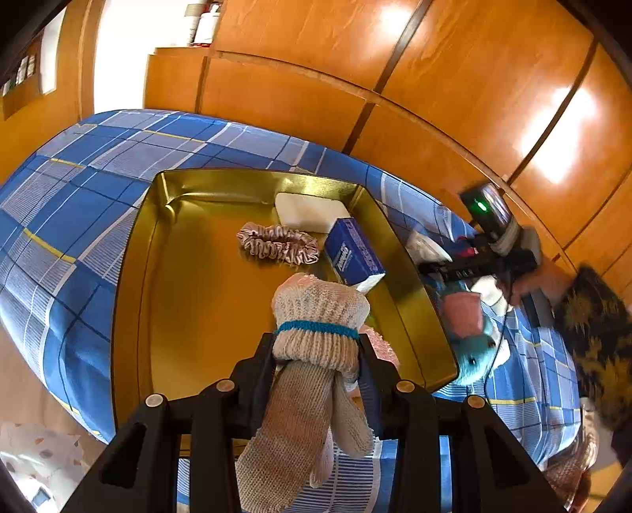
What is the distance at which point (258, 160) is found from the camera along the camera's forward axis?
1.214 feet

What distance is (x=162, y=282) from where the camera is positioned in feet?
0.66

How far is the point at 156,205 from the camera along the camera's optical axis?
0.744 ft

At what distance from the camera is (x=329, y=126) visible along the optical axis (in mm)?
452

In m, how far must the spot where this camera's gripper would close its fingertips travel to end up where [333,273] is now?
0.14

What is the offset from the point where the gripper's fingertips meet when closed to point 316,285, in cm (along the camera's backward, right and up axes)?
(0.7, 0.1, 3.0)

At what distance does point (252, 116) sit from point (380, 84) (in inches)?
11.34

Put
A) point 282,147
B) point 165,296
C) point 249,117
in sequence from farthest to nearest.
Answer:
1. point 249,117
2. point 282,147
3. point 165,296

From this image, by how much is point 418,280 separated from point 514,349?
29.4 centimetres

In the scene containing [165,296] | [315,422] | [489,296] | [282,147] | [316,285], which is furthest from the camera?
[282,147]

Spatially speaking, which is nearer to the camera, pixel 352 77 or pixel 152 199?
pixel 152 199

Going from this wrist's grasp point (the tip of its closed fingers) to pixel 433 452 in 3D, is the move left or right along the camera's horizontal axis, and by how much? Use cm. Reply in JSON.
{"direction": "right", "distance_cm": 3.2}

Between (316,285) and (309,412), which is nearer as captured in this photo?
(309,412)

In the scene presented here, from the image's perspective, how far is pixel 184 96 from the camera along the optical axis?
415mm

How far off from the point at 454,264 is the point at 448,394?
6.21 inches

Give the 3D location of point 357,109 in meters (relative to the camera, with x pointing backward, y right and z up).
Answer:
(-0.411, 0.090, 0.343)

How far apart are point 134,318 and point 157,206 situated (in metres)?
0.14

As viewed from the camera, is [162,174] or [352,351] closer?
[352,351]

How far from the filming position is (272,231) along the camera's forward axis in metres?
0.25

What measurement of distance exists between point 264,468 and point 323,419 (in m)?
0.03

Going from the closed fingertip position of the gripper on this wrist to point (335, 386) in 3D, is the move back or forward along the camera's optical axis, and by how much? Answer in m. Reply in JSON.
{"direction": "back", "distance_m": 0.025}

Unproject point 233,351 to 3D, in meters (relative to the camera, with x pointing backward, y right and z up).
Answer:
(-0.192, -0.069, -0.063)

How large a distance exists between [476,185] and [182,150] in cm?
43.8

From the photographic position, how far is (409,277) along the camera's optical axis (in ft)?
0.84

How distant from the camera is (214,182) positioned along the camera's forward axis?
0.858 ft

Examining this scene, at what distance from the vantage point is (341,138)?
1.540 ft

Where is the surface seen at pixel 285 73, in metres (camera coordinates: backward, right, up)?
(-0.369, -0.058, 0.416)
